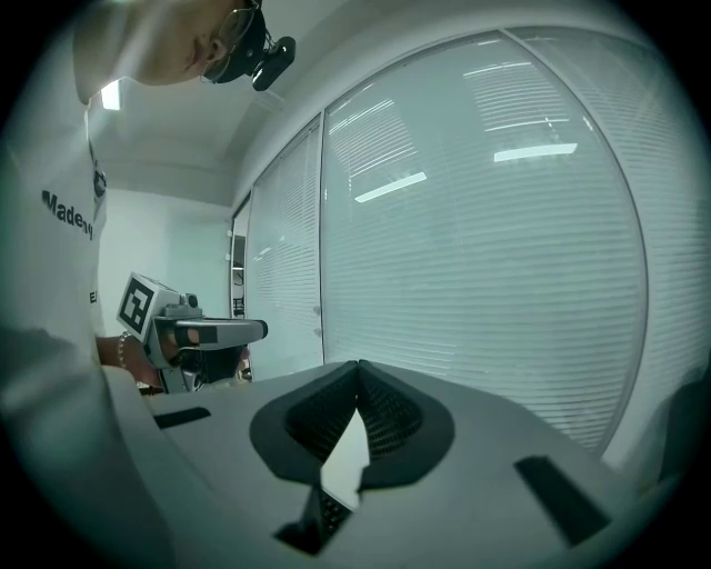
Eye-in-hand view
In this photo, does the point at (416,155) lie less than 36 centimetres from the point the shot was taken from? nope
How far off is the point at (421,287) from whoever took this picture? 45.9 centimetres
Of the point at (377,193) and the point at (433,322), which has the smaller depth? the point at (433,322)
Say whether the point at (388,246) sits closer to the lens than the point at (273,309) does. yep
How much distance separates the camera from the point at (373,321)? 55.5 centimetres
what's the real distance the point at (388,246) to the point at (377,193) 20.0 centimetres
